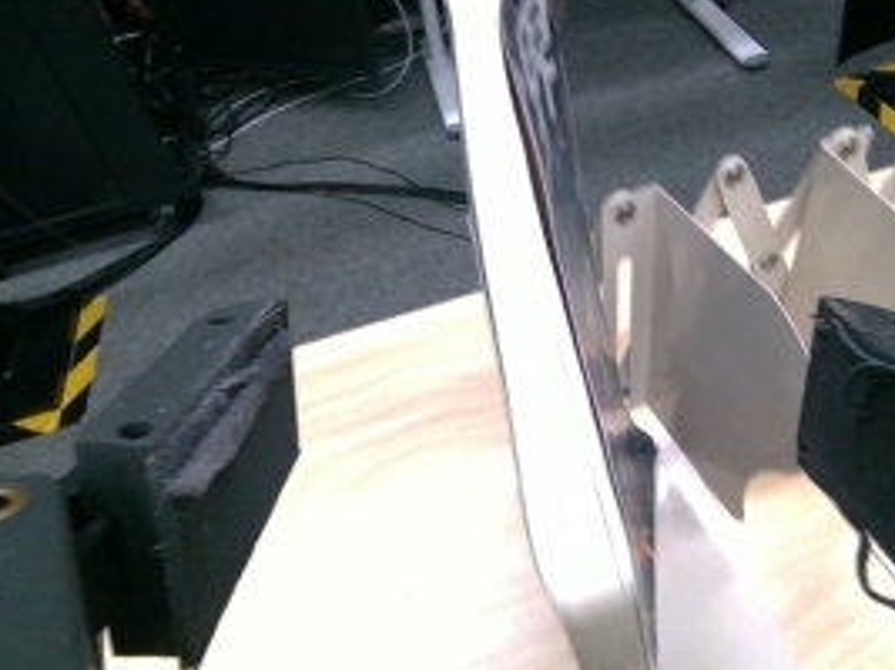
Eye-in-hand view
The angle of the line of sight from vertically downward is 43°.
